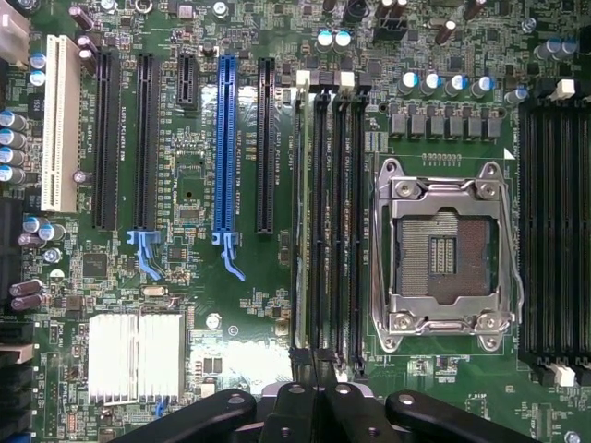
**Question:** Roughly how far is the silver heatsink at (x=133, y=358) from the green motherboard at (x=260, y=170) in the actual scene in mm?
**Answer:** 114

